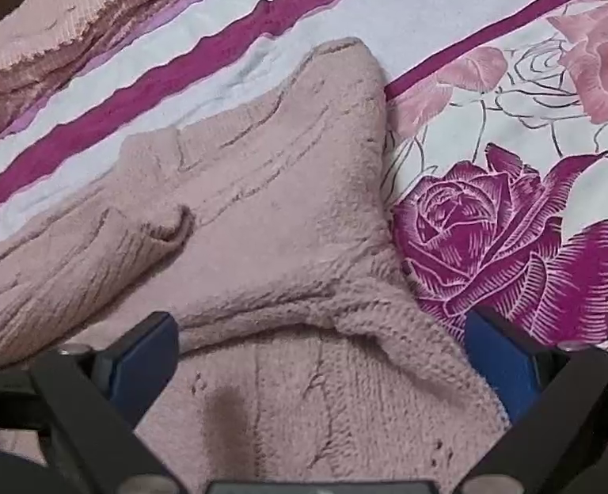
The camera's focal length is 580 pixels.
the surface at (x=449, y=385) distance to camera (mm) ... 130
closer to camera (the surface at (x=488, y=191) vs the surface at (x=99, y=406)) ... surface at (x=99, y=406)
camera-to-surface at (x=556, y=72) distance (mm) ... 213
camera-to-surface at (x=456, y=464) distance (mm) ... 116
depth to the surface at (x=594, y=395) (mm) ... 75
